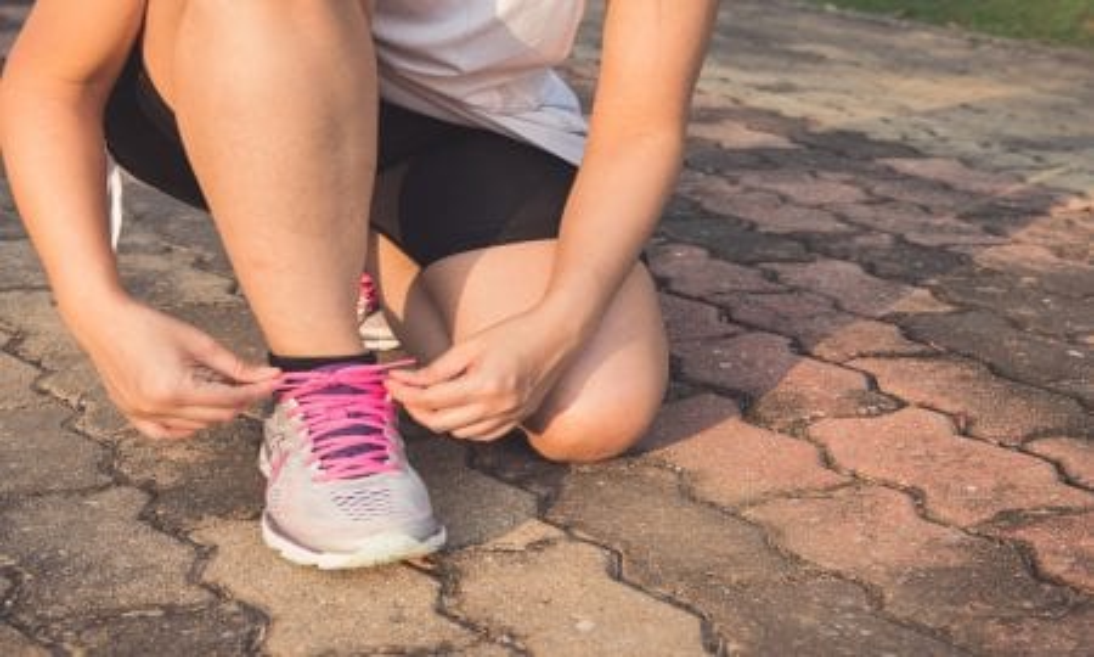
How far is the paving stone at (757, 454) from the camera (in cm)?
239.5
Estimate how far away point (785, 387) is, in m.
2.695
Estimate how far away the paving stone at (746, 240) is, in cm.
352.5
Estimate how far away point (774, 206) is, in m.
3.811
